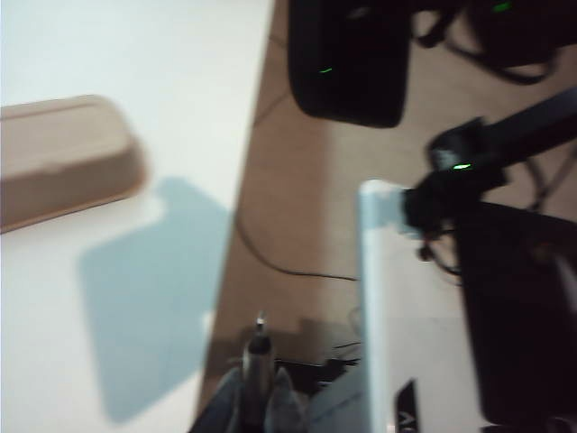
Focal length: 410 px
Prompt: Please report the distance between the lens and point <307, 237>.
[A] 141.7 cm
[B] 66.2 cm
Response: A

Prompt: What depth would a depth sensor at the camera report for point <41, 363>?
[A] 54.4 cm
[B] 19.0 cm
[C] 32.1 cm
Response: C

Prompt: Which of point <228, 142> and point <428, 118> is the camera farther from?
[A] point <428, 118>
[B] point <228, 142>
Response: A

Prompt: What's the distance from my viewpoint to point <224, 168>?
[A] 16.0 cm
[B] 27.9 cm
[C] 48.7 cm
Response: C

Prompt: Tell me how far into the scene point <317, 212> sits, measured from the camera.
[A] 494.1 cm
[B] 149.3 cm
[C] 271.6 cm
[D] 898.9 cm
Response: B

